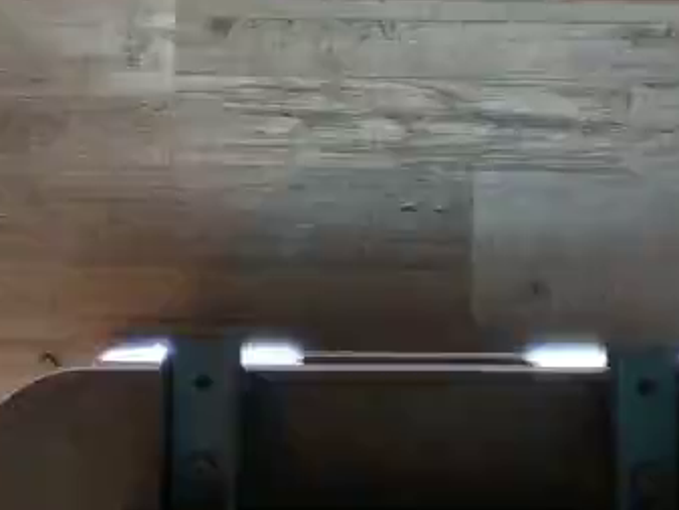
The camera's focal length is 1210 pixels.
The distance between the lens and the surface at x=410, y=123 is 991 millimetres.
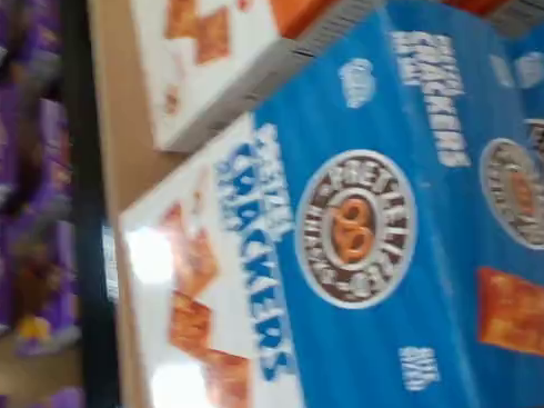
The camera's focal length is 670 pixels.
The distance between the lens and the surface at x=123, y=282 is 378 millimetres.
